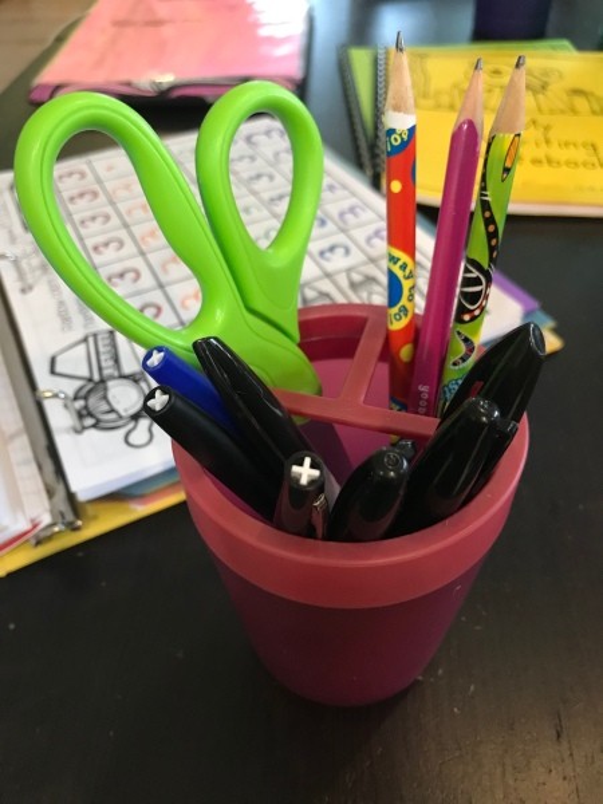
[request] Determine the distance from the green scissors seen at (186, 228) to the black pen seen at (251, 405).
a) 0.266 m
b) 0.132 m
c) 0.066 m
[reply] c
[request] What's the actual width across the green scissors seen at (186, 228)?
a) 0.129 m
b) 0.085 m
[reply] b
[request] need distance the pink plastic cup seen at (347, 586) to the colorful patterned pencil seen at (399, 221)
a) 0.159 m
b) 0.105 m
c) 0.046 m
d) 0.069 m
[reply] b
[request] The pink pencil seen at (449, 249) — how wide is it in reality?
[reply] 0.008 m
